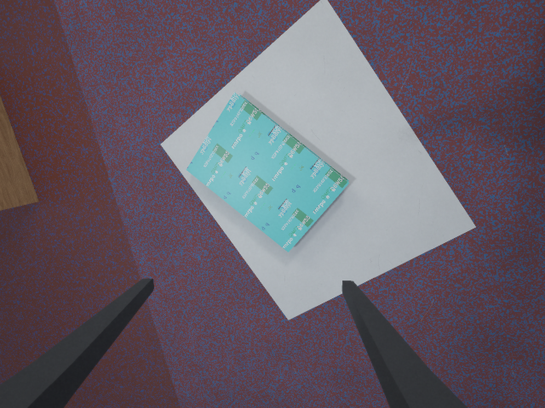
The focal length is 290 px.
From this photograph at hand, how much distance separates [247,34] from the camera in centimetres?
35.3

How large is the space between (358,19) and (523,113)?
0.205 metres

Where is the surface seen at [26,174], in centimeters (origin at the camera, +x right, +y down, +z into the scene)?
(-144.1, -17.2, 168.6)

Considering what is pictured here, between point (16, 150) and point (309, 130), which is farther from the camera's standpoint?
point (16, 150)

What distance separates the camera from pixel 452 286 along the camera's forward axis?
1.210ft

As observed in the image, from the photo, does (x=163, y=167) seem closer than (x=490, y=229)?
No

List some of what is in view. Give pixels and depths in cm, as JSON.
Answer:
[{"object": "book", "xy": [266, 172], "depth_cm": 36.9}]

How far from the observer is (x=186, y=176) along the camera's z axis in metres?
0.418

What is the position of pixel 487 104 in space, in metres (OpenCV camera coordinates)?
(0.235, -0.109, 0.314)

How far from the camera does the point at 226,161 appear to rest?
37.8 centimetres

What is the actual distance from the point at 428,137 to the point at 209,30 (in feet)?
0.978

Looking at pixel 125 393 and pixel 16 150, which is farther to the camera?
pixel 125 393

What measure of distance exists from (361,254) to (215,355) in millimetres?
305

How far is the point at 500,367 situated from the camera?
380 millimetres

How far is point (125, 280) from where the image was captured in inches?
68.01

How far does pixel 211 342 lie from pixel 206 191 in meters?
0.258

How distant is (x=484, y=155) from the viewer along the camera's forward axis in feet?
1.071

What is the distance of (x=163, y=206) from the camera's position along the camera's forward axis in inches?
17.29
